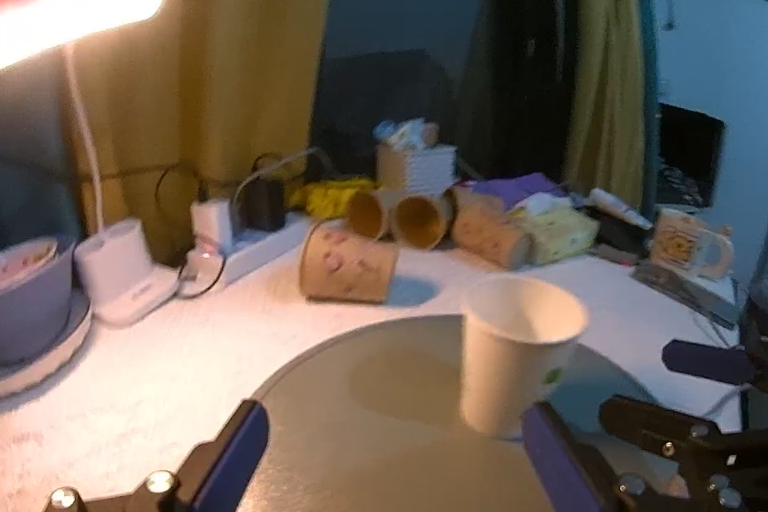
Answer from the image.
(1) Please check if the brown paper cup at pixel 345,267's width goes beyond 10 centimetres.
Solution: no
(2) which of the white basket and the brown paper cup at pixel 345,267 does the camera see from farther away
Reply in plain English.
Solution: Probably the white basket.
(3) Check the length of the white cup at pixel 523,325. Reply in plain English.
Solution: 10.1 centimetres.
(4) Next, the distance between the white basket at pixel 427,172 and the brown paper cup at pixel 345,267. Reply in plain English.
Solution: It comes to 29.2 centimetres.
